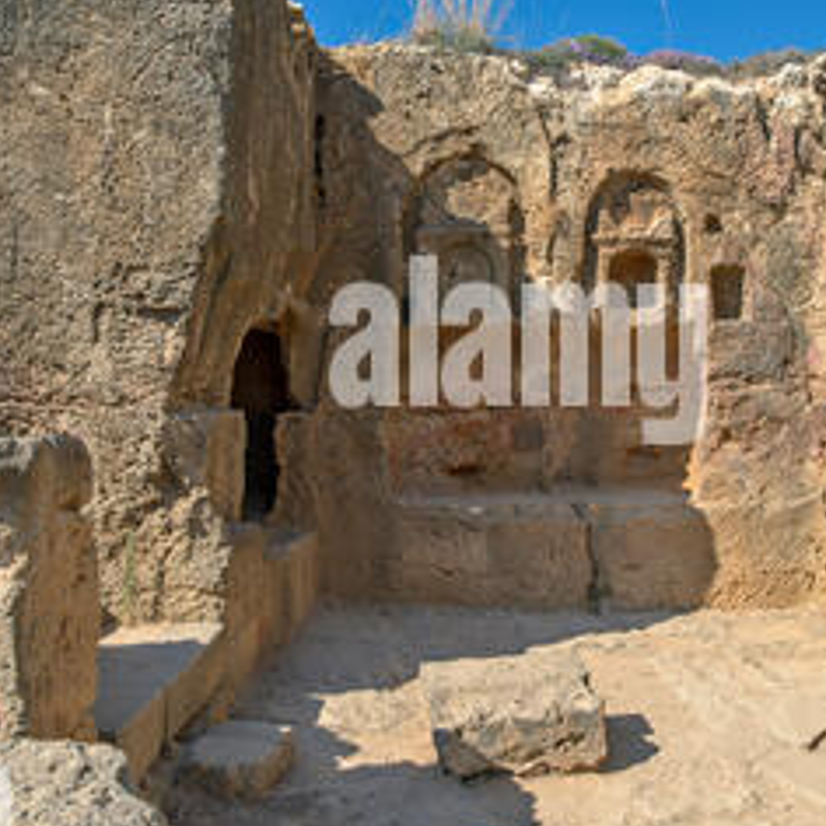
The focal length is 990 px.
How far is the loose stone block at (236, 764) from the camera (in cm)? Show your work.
Opposite edges: (176, 759), (296, 759)
Real size ≈ 37.0 cm
Size in pixels = 296 - 176 = 120 px
Depth = focal length · real size / size in pixels = 990 · 37.0 / 120 = 305.2 cm
